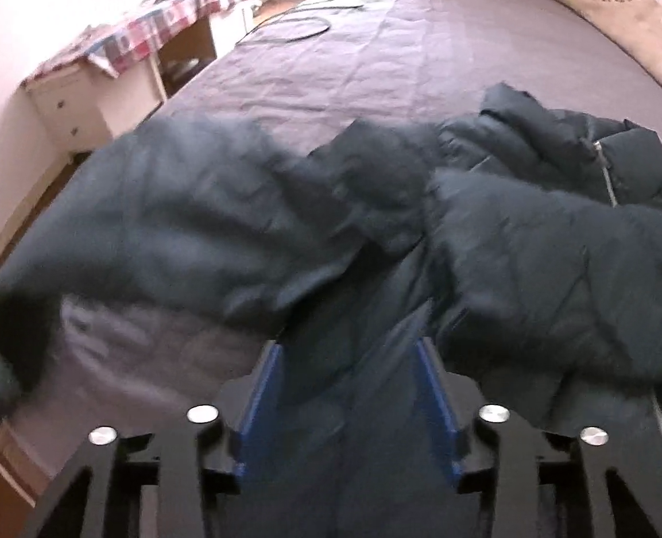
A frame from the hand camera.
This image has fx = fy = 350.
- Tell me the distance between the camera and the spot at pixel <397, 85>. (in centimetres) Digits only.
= 44.3
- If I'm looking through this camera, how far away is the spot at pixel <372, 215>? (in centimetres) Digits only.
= 23.9
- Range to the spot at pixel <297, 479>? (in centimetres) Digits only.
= 14.7
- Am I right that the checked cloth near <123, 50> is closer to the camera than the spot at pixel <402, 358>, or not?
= No
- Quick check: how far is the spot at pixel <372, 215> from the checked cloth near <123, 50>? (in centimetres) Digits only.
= 136.0
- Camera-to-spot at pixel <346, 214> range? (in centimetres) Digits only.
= 22.2
